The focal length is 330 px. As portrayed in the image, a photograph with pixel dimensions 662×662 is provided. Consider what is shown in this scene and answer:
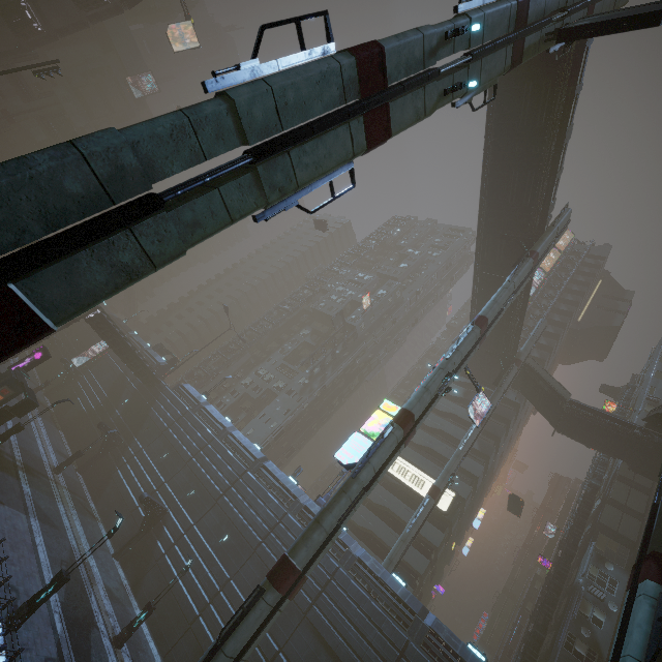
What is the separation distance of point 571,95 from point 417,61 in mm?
22034

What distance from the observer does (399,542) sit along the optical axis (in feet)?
88.7

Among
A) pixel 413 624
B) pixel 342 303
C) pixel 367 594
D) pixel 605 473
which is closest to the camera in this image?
pixel 413 624

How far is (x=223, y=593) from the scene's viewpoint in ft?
81.5

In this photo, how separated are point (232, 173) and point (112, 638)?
27888 mm

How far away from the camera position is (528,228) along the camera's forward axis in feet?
96.6

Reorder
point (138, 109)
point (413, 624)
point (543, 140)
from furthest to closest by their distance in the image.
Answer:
1. point (138, 109)
2. point (543, 140)
3. point (413, 624)

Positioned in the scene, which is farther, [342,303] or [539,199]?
[342,303]

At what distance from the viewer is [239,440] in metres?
35.0

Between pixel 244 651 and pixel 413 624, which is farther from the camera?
pixel 413 624

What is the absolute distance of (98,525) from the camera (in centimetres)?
2989

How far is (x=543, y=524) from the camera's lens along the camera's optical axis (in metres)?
64.9

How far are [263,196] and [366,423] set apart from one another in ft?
48.6

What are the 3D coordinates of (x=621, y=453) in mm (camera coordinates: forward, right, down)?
(33625, 29474, 12452)

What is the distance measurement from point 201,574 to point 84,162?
30837 millimetres

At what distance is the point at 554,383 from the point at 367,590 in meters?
29.2

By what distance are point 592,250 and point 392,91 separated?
7344 centimetres

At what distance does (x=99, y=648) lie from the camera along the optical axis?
18.6m

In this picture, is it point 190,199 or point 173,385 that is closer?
point 190,199

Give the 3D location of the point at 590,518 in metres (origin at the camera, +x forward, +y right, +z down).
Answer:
(36.47, 28.55, 20.68)

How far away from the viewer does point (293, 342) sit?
217 feet

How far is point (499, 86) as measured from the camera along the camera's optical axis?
24750mm

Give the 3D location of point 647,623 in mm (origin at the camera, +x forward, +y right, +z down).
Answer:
(10688, 10203, 9435)
